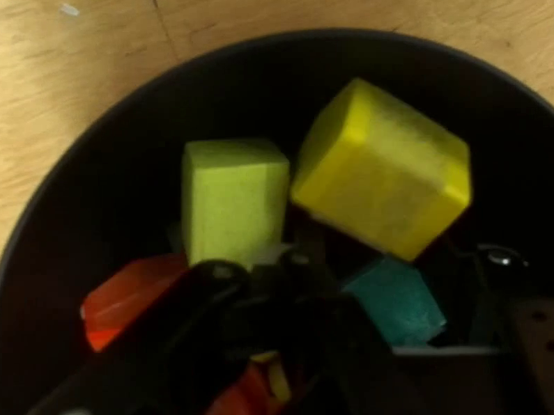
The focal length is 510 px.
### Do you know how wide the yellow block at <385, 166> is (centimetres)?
4.9 cm, roughly.

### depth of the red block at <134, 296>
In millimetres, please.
That's 151 mm.

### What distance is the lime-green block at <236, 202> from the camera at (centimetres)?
About 14.6 cm.

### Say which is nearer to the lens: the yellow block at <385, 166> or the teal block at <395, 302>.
It looks like the yellow block is nearer.

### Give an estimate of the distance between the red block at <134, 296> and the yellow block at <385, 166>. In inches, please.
Approximately 3.2 in.

